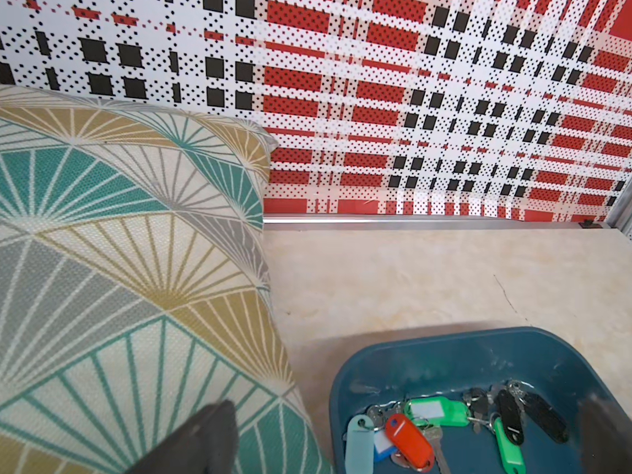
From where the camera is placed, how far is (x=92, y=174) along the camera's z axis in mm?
274

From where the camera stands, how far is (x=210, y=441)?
0.102 meters

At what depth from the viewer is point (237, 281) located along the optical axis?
278 mm

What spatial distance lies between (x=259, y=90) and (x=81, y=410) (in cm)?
37.2

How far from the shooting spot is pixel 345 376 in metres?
0.295

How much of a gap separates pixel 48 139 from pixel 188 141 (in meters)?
0.100

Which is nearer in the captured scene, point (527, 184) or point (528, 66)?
point (528, 66)

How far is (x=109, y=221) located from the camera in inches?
9.98

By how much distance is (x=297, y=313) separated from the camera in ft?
1.380

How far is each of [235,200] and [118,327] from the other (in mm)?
171

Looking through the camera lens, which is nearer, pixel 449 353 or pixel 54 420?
pixel 54 420

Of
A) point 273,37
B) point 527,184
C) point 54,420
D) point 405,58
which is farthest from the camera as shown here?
point 527,184

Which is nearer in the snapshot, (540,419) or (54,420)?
(54,420)

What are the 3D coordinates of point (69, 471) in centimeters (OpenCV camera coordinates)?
(-10.1, 9.3, 19.7)

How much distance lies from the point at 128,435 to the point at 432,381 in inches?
9.83

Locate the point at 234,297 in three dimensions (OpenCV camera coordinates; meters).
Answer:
(-0.049, 0.036, 0.266)

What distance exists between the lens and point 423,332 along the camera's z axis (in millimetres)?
413

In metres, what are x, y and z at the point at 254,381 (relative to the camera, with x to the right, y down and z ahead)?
(-0.031, 0.076, 0.232)

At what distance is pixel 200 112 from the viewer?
453 millimetres

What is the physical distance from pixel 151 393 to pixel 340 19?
0.397m

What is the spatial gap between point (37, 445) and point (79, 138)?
18.5 cm

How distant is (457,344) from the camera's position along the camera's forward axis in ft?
1.076

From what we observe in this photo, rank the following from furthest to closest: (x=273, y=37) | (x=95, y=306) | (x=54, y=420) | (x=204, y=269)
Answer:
(x=273, y=37), (x=204, y=269), (x=95, y=306), (x=54, y=420)
